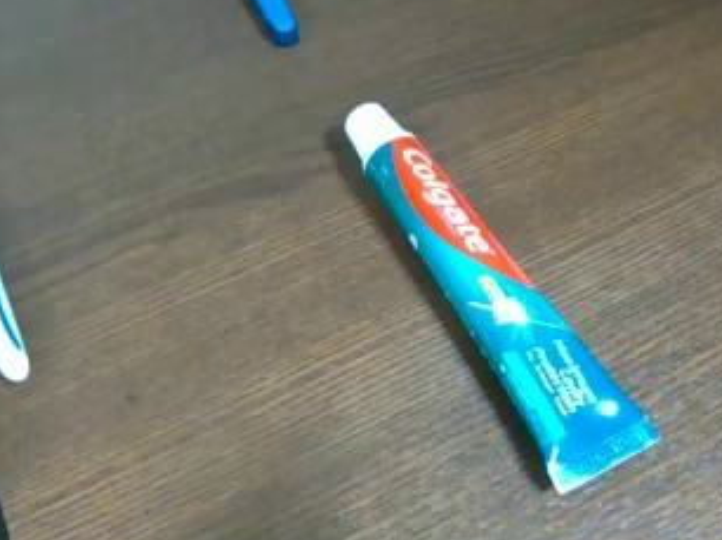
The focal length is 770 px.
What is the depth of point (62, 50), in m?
0.337
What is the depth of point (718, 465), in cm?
20.9
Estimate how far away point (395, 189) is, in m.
0.255
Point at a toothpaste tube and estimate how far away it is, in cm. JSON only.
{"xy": [588, 423], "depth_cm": 20.9}
